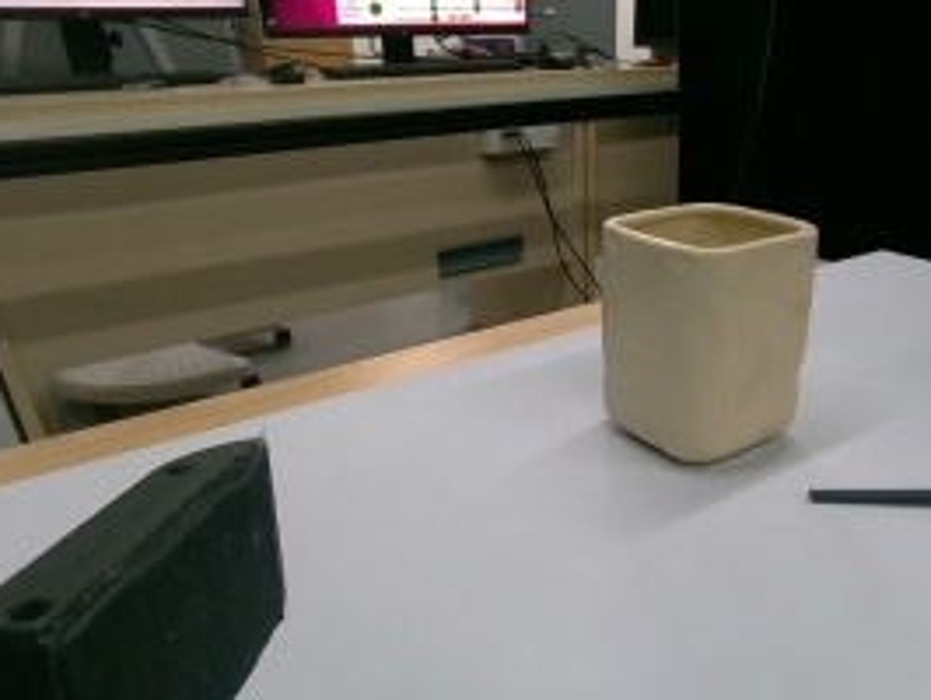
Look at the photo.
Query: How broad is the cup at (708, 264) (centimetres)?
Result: 9.6 centimetres
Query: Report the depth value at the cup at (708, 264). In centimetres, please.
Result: 31.6 centimetres
